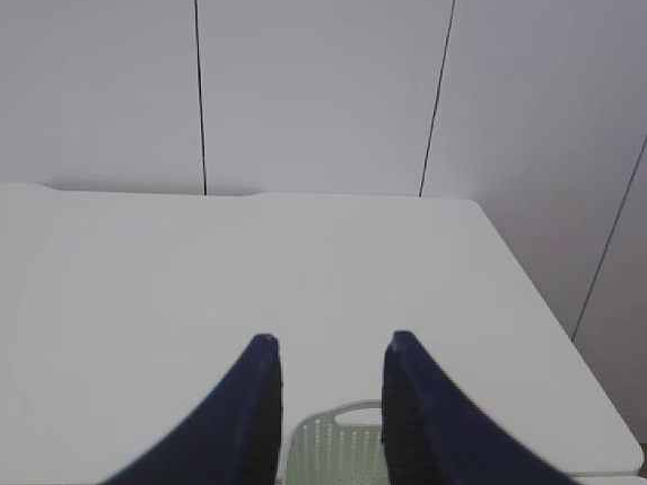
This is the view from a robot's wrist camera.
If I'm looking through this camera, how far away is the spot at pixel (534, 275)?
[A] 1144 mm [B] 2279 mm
A

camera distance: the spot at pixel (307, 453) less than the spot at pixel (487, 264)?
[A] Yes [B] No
A

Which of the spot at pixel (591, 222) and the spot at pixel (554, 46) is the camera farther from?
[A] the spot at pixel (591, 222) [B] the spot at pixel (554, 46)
A

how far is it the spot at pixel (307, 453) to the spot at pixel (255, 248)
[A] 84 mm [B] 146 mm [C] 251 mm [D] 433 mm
D

